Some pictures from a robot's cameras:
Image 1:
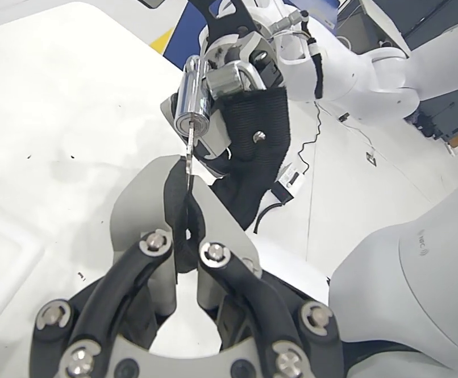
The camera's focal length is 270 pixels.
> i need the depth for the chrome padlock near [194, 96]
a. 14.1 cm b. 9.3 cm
a
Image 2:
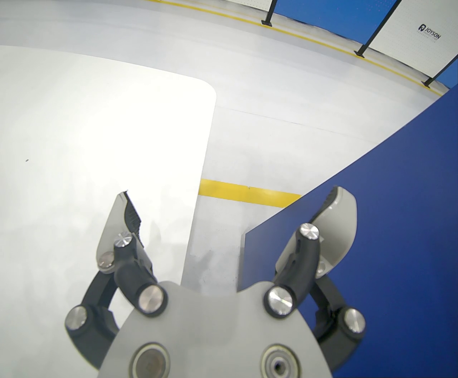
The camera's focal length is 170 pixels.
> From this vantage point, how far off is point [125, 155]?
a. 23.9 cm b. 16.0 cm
a
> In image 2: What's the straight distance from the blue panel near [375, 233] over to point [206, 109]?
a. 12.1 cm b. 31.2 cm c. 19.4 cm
b
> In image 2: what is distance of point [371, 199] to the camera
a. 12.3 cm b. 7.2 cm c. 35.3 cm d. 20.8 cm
d
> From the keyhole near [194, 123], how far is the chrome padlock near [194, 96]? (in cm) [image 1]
1.5 cm
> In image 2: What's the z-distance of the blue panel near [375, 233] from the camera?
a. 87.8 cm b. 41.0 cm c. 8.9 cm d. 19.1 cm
d
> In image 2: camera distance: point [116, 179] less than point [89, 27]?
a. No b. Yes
b
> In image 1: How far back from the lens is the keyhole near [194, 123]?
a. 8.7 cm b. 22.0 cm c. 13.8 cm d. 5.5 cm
c
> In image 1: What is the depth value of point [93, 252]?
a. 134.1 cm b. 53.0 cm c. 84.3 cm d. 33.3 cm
d
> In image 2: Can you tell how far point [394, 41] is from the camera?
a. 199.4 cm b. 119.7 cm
a
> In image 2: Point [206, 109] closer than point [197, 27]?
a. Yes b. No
a
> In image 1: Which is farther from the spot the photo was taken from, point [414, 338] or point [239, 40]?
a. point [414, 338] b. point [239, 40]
a
